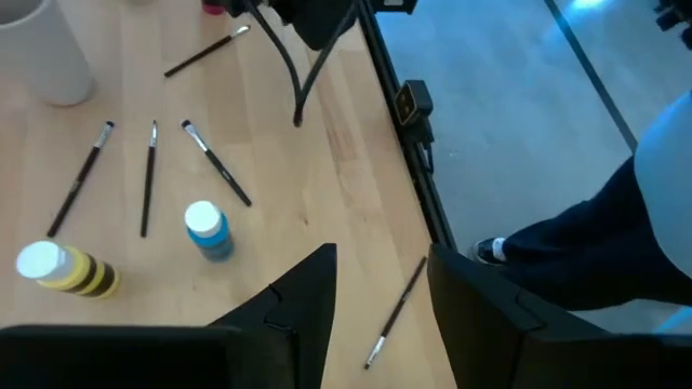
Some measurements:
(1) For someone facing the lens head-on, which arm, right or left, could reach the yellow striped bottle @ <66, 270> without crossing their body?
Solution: Right
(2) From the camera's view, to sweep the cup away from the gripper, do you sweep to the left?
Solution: Yes
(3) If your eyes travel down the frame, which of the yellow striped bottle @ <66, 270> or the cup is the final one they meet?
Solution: The yellow striped bottle
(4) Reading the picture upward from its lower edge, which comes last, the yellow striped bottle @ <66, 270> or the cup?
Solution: The cup
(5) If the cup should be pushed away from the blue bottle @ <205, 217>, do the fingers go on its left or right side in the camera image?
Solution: Right
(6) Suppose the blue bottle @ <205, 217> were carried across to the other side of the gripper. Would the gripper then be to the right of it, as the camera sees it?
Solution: No
